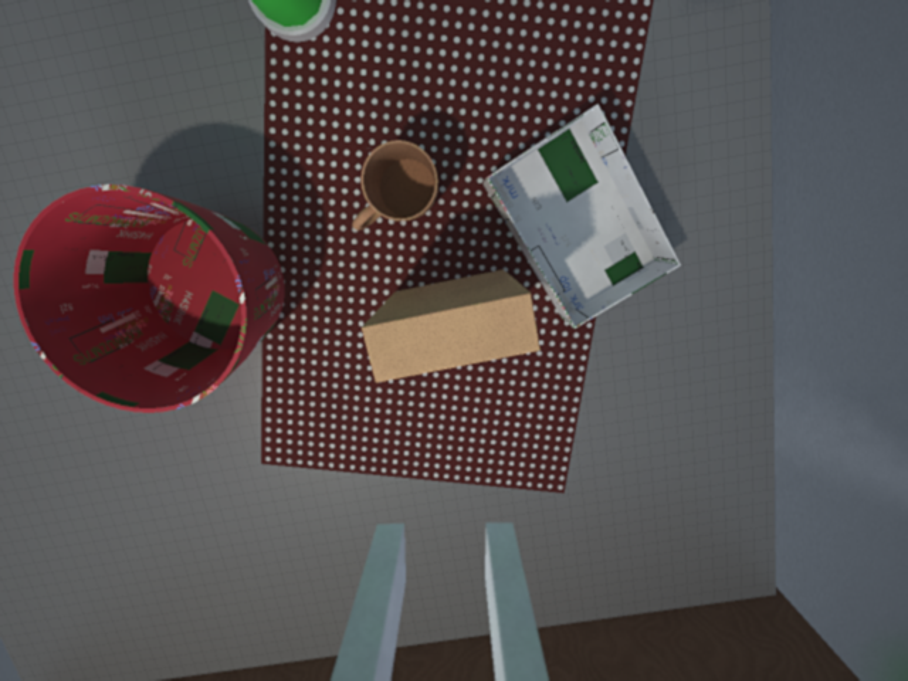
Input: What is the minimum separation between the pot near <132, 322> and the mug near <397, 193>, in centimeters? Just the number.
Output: 10
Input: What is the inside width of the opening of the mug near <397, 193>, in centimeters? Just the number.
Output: 7
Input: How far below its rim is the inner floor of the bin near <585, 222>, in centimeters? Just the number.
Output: 6
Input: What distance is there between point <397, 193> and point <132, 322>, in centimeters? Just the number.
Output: 34
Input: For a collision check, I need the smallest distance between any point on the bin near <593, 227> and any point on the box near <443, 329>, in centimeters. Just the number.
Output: 3
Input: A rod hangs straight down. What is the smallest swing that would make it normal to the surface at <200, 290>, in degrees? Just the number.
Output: 0
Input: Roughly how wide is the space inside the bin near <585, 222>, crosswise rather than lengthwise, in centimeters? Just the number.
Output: 13
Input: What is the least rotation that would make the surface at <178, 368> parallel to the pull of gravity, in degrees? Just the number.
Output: 8
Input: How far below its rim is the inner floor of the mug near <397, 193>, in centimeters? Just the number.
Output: 8
